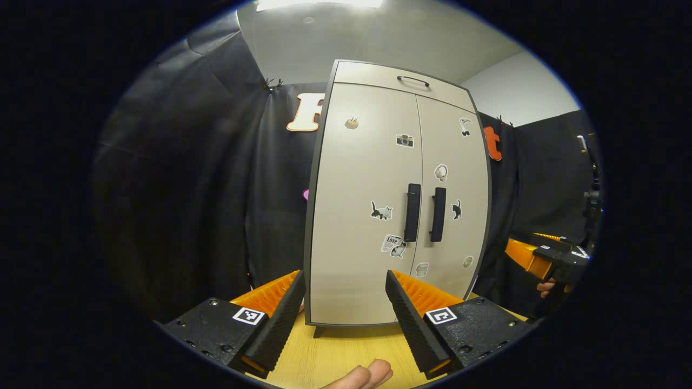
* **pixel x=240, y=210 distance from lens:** 0.699 metres
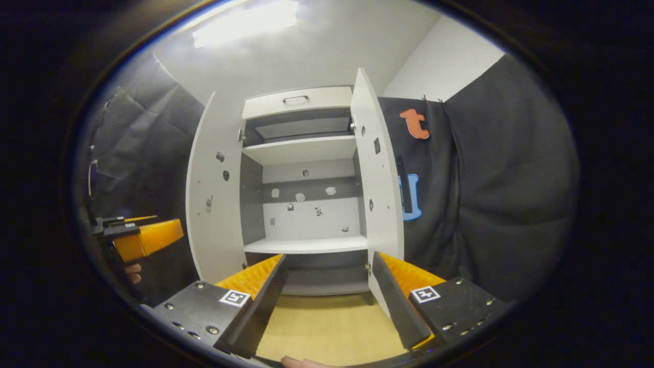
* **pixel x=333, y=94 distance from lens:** 0.636 metres
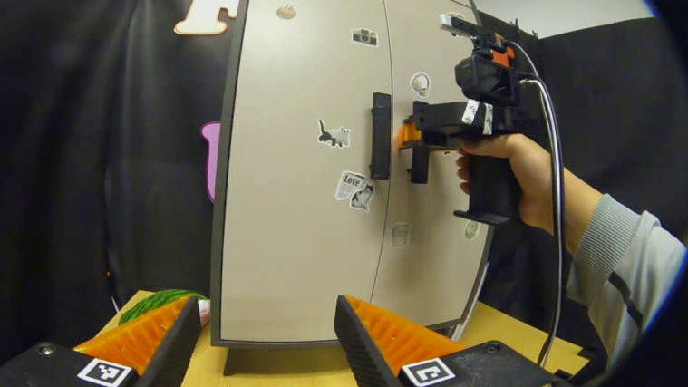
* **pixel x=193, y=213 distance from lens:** 0.732 metres
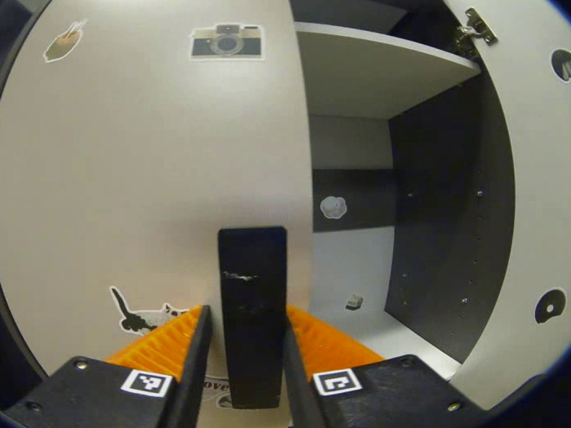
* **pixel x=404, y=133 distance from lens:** 0.379 metres
